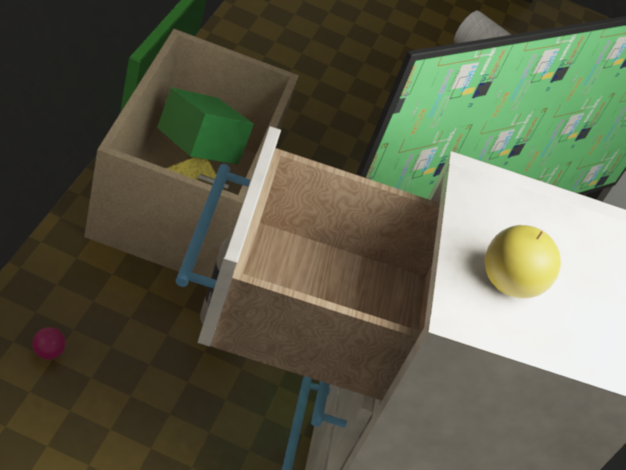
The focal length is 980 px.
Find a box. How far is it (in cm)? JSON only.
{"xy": [204, 126], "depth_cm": 134.8}
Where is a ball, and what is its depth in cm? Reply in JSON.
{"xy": [48, 343], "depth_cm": 119.8}
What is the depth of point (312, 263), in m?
1.023
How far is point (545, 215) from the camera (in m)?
0.950
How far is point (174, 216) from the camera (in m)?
1.304
